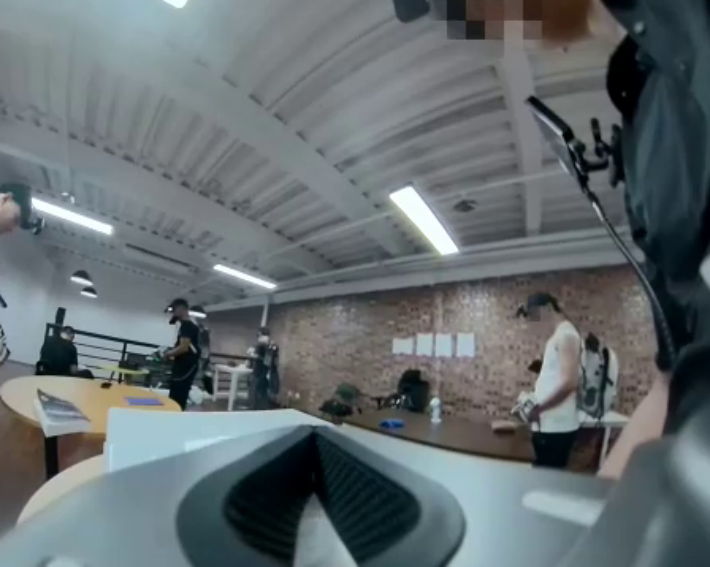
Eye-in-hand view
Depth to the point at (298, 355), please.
4.16 m.

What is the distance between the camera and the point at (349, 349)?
3.67 m.

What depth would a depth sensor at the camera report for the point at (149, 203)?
1.94 m.

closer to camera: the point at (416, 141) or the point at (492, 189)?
The point at (416, 141).

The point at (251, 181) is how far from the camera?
2.32 m.

